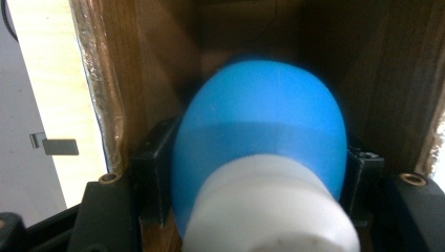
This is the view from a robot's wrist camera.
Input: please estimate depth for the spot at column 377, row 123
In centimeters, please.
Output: 8.4 centimeters
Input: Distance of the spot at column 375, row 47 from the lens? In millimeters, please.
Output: 88 millimeters
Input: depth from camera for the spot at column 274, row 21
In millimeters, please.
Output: 205 millimeters
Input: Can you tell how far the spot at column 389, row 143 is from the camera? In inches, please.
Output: 2.7 inches
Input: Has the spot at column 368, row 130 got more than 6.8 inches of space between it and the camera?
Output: Nope
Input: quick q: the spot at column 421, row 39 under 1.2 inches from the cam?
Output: Nope
